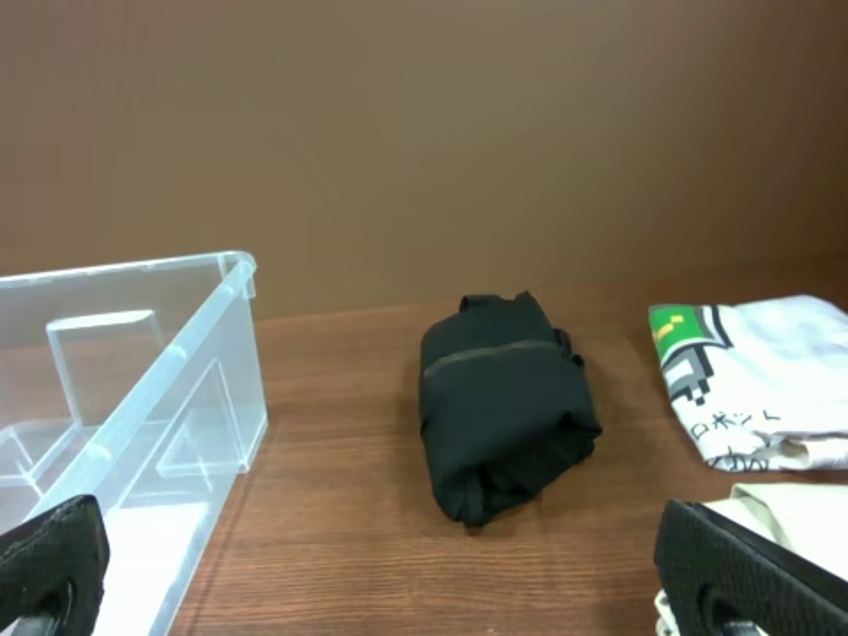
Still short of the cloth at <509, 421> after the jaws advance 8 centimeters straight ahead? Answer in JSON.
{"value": true}
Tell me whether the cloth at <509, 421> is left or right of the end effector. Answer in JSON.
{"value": "right"}
